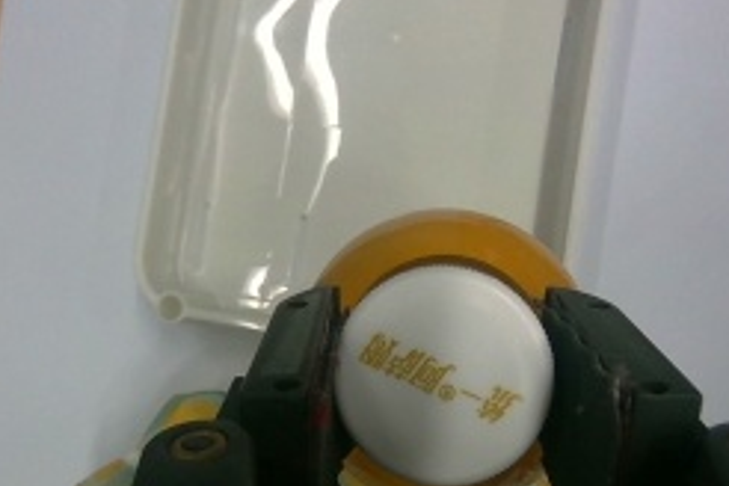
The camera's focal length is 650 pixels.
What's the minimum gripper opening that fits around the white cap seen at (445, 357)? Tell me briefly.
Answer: Looks like 0.03 m.
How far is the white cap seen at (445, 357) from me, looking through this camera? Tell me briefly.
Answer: Estimated at 0.09 m.
